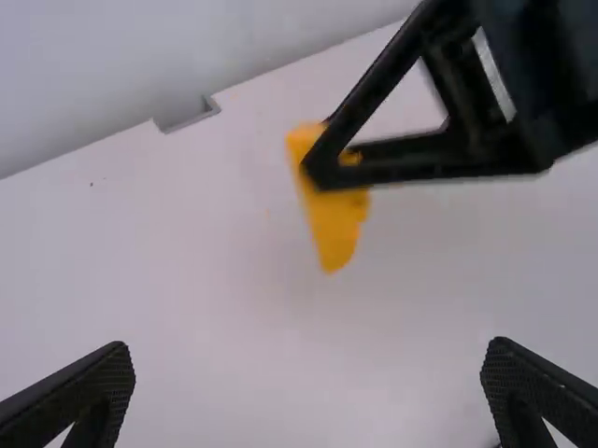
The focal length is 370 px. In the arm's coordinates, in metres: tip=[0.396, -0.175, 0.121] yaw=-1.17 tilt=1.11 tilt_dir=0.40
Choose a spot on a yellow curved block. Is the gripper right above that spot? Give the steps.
Yellow curved block: pixel (337, 214)
Going straight down, the gripper lands at: (312, 439)
Offset right in the picture ≈ 0.012 m
Offset up in the picture ≈ 0.068 m
Picture right, in the arm's axes = (cos(yaw), sin(yaw)) = (cos(-1.17), sin(-1.17)) = (0.390, -0.921)
Picture up, in the arm's axes = (-sin(yaw), cos(yaw)) = (0.921, 0.390)
Move = offset right · picture right + offset up · picture up = 0.012 · (0.390, -0.921) + 0.068 · (0.921, 0.390) = (0.067, 0.015) m
New position = tip + move = (0.396, -0.175) + (0.067, 0.015) = (0.463, -0.160) m
Length of the move = √(0.067² + 0.015²) = 0.069 m
Lined up (within 0.02 m)? 0.069 ≥ 0.02, so no
